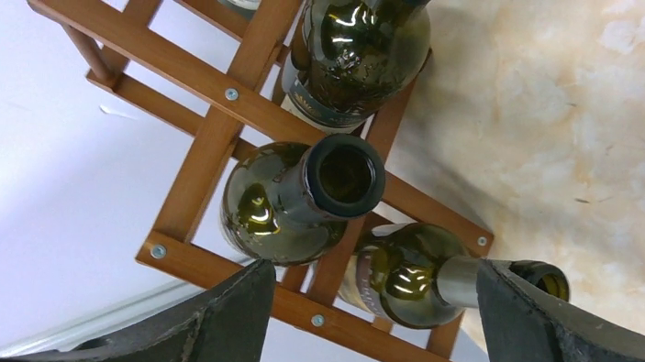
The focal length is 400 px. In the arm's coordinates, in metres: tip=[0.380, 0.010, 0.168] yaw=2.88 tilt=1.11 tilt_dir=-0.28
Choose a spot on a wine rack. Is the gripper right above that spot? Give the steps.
Wine rack: at (94, 22)
Going straight down, the gripper lands at: (640, 160)
Gap right in the image ~ -0.197 m
Gap up in the image ~ 0.033 m
Image right, in the arm's axes = (cos(yaw), sin(yaw)) = (cos(2.88), sin(2.88)) = (-0.966, 0.259)
Image up, in the arm's axes = (-sin(yaw), cos(yaw)) = (-0.259, -0.966)
Move = gap right * image right + gap up * image up = -0.197 * (-0.966, 0.259) + 0.033 * (-0.259, -0.966) = (0.182, -0.083) m
New position = tip + move = (0.380, 0.010) + (0.182, -0.083) = (0.562, -0.073) m
Distance to move = sqrt(0.182**2 + (-0.083)**2) = 0.200 m
Lined up (within 0.02 m)? 0.200 >= 0.02, so no
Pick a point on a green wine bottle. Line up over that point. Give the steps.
Green wine bottle: at (298, 188)
Going straight down, the gripper lands at: (640, 160)
Gap right in the image ~ -0.026 m
Gap up in the image ~ 0.027 m (measured parallel to the ground, though from here the point appears below the landing spot)
Image right, in the arm's axes = (cos(yaw), sin(yaw)) = (cos(2.88), sin(2.88)) = (-0.966, 0.259)
Image up, in the arm's axes = (-sin(yaw), cos(yaw)) = (-0.259, -0.966)
Move = gap right * image right + gap up * image up = -0.026 * (-0.966, 0.259) + 0.027 * (-0.259, -0.966) = (0.018, -0.033) m
New position = tip + move = (0.380, 0.010) + (0.018, -0.033) = (0.398, -0.023) m
Distance to move = sqrt(0.018**2 + (-0.033)**2) = 0.038 m
Already lined up (within 0.02 m)? 0.038 >= 0.02, so no
